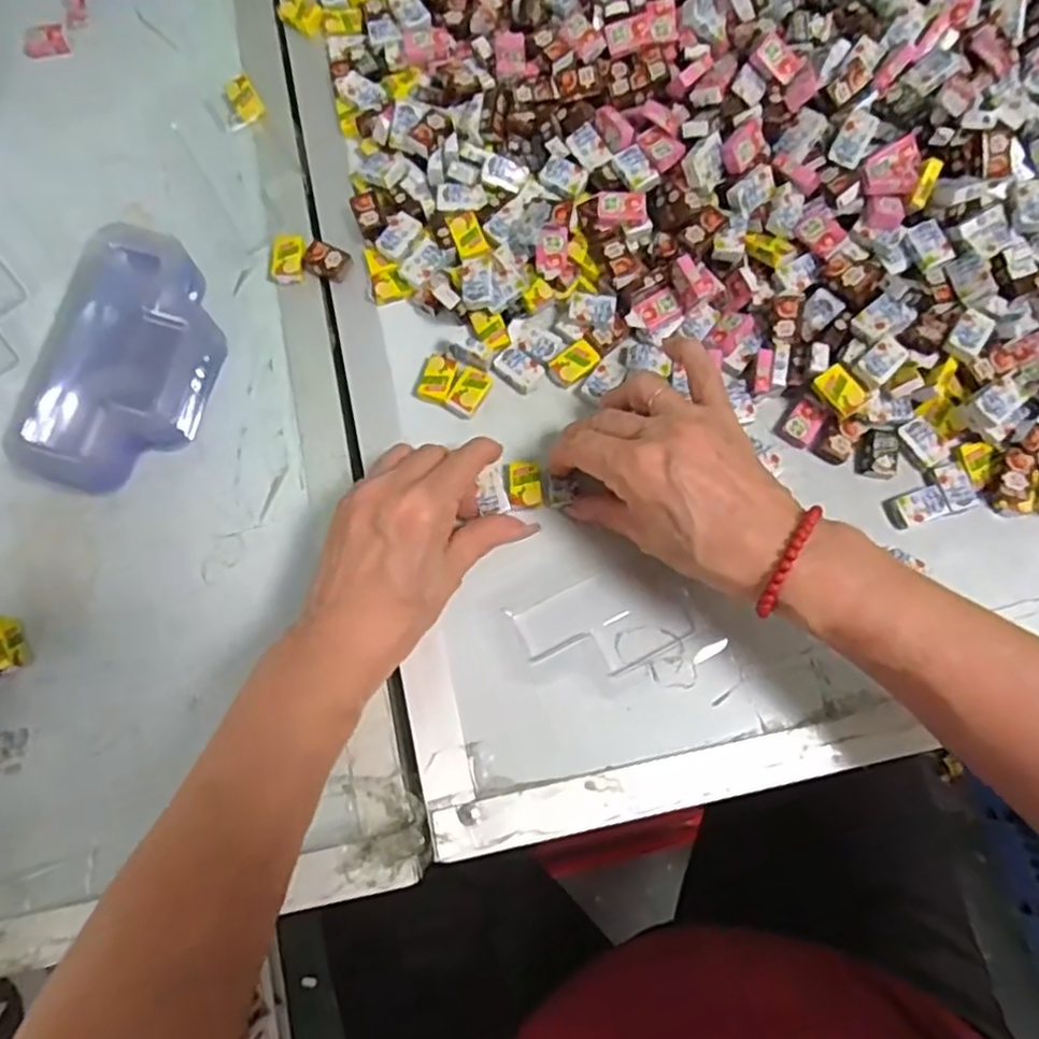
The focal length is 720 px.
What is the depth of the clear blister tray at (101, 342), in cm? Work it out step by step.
Edges: (175, 237), (67, 487)
Real size ≈ 14.8 cm
Apparent size = √((175 - 67)² + (487 - 237)²) = 272 px
Depth = focal length × real size / apparent size = 720 × 14.8 / 272 = 39.2 cm
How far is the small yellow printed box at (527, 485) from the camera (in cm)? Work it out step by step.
Edges: (524, 461), (524, 509)
Real size ≈ 2.6 cm
Apparent size = 509 - 461 = 48 px
Depth = focal length × real size / apparent size = 720 × 2.6 / 48 = 39.0 cm
